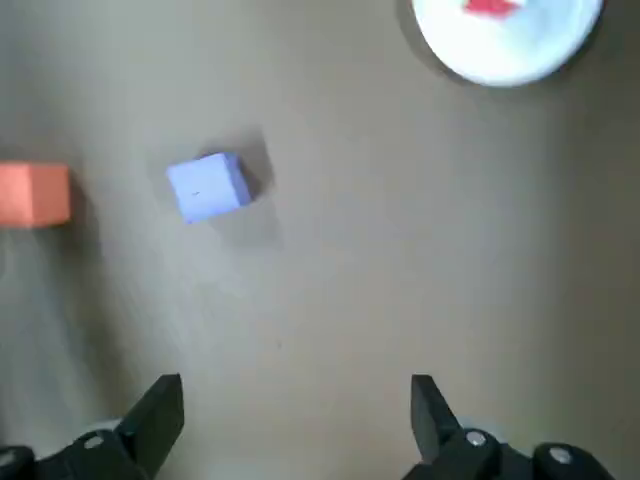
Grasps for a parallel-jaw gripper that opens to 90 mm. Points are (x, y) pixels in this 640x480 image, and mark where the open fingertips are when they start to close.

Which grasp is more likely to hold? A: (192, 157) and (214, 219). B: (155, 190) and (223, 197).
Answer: A

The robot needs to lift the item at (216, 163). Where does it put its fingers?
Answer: [[183, 155], [238, 217]]

